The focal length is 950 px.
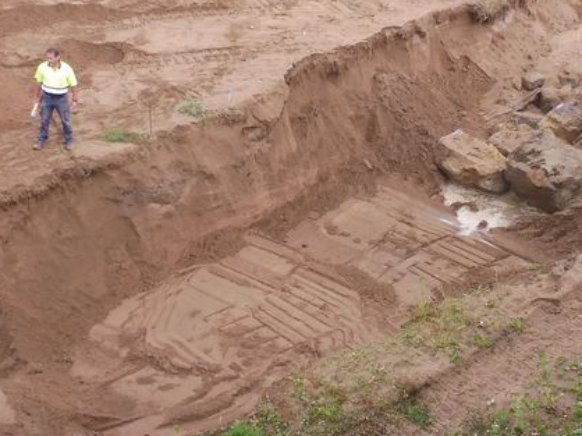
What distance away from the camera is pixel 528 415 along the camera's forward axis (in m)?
7.94

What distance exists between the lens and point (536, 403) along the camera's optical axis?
26.8 ft

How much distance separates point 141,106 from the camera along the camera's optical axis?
13.0 metres

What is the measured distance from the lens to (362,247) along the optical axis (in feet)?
42.6

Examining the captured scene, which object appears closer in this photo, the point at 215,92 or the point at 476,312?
the point at 476,312

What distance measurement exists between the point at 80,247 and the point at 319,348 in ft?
10.4

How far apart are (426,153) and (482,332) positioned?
576 cm

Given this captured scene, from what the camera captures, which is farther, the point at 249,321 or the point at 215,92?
the point at 215,92

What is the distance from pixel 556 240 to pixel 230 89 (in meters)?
5.01

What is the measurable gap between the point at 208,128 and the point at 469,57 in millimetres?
6099

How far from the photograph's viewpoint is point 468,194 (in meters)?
14.2

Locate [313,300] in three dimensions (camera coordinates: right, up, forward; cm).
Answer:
(30, -98, 1165)

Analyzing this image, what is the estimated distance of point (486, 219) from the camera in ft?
44.9

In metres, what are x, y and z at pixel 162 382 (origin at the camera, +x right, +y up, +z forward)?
(-1.35, -1.72, 10.36)

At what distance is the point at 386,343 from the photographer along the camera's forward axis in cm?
968

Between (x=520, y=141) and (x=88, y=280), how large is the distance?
23.9 feet

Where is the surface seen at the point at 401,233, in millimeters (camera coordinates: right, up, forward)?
(1569, -206, 13296)

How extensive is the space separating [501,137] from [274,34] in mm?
4062

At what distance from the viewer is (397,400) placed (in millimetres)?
8530

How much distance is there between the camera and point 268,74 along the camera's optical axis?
1385cm
